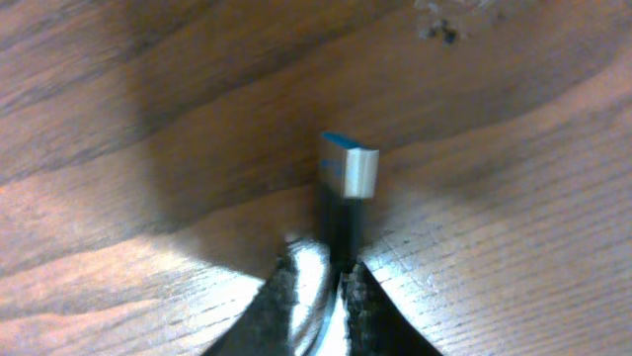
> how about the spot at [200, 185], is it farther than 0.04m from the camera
Yes.
